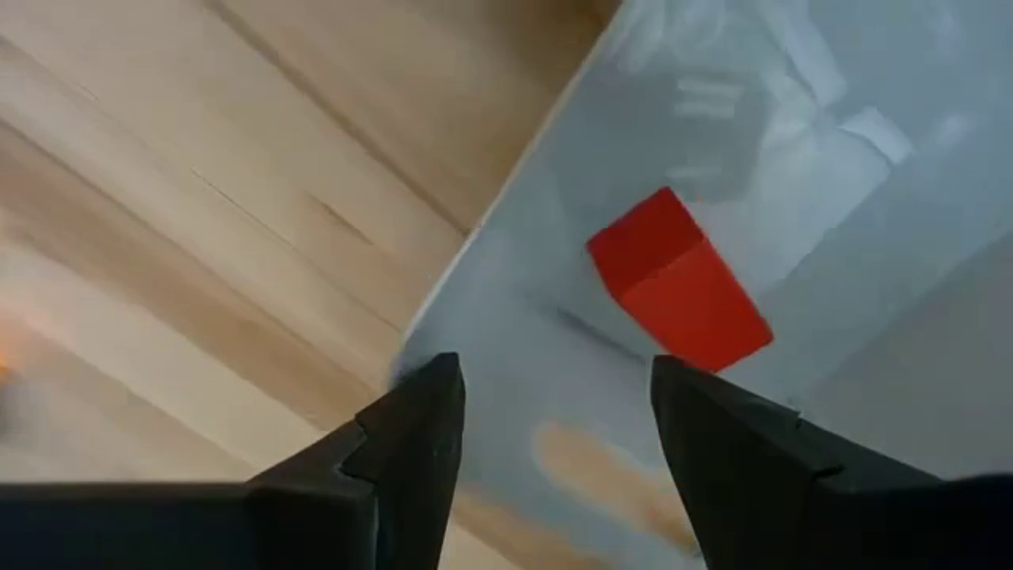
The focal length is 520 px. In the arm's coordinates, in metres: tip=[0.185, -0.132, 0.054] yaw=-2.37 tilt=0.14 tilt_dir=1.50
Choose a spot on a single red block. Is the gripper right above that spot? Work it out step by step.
Single red block: pixel (681, 281)
Going straight down, the gripper lands at: (569, 258)
Error right in the picture ≈ 0.030 m
Error up in the picture ≈ 0.007 m, ignoring height (the point only appears below the landing spot because of the viewpoint)
Picture right, in the arm's axes = (cos(yaw), sin(yaw)) = (cos(-2.37), sin(-2.37)) = (-0.717, -0.697)
Picture up, in the arm's axes = (-sin(yaw), cos(yaw)) = (0.697, -0.717)
Move = error right × picture right + error up × picture up = 0.030 × (-0.717, -0.697) + 0.007 × (0.697, -0.717) = (-0.017, -0.026) m
New position = tip + move = (0.185, -0.132) + (-0.017, -0.026) = (0.168, -0.158) m
Distance to move = √((-0.017)² + (-0.026)²) = 0.031 m
Lined up (within 0.02 m)? 0.031 ≥ 0.02, so no
